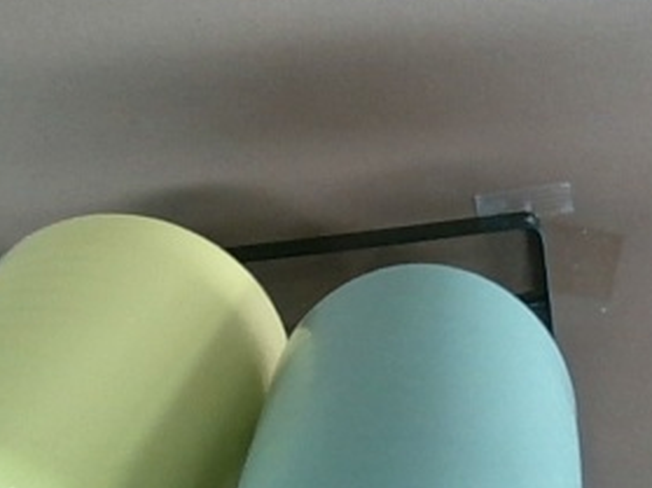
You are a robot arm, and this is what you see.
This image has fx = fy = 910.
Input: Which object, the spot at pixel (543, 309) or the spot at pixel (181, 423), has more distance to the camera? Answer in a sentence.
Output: Comparing the spot at pixel (543, 309) with the spot at pixel (181, 423), the object at greater depth is the spot at pixel (543, 309).
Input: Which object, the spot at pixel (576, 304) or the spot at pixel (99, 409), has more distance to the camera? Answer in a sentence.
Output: Comparing the spot at pixel (576, 304) with the spot at pixel (99, 409), the object at greater depth is the spot at pixel (576, 304).
